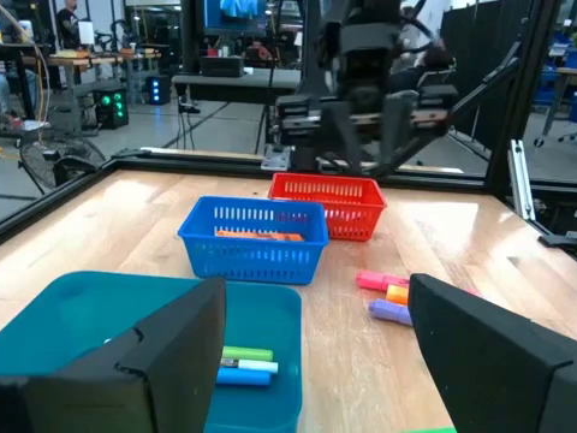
Which is nearer to us in this shot, the surface at (468, 21) or the surface at (432, 340)?
It's the surface at (432, 340).
Between the surface at (131, 33) and the surface at (357, 122), which is further from where the shot was taken?
The farther one is the surface at (131, 33).
Which is nearer to the camera, would you say: the surface at (263, 413) or the surface at (132, 117)?
Should be the surface at (263, 413).
Range to the surface at (329, 345), in cm?
The depth is 33.7 cm.
What distance separates the surface at (357, 122) from the surface at (432, 340), in cm?
Roughly 34.3 cm.
